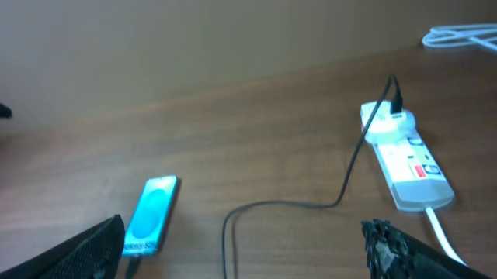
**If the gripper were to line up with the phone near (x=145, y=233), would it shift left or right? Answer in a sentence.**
From the hand's current position, the phone near (x=145, y=233) is to the left.

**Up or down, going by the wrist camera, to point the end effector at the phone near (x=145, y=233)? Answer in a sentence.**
In this camera frame, the fingers aim at the phone near (x=145, y=233) once they move down.

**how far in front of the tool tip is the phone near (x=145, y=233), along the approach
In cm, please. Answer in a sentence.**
Along the gripper's pointing direction, the phone near (x=145, y=233) lies ahead of the fingertips by 22.7 centimetres.

